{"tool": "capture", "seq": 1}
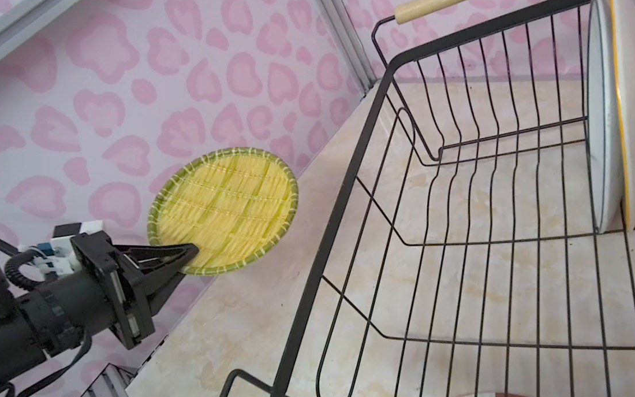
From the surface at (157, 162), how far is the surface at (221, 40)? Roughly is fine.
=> 227 mm
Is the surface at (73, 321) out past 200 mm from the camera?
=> yes
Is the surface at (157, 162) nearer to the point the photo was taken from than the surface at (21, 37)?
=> no
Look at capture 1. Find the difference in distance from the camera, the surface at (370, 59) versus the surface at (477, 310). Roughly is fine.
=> 497 mm
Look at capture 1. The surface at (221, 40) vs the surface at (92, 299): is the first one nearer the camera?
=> no
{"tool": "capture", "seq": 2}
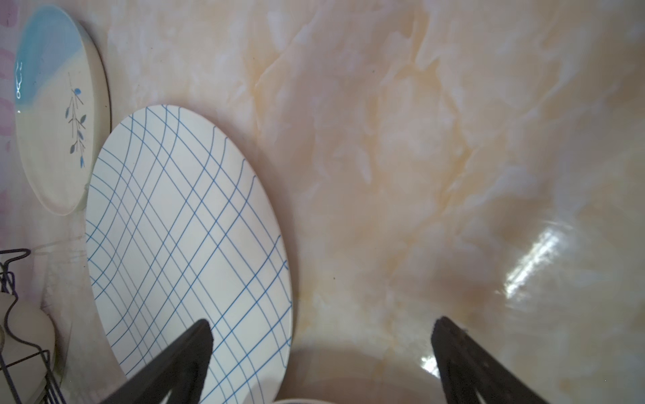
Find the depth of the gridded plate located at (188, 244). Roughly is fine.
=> 182 mm
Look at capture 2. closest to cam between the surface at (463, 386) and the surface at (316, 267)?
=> the surface at (463, 386)
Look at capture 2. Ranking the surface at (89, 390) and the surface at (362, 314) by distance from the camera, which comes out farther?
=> the surface at (89, 390)
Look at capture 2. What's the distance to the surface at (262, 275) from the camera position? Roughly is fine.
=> 151 mm
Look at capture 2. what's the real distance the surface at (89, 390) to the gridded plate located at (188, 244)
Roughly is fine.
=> 305 mm
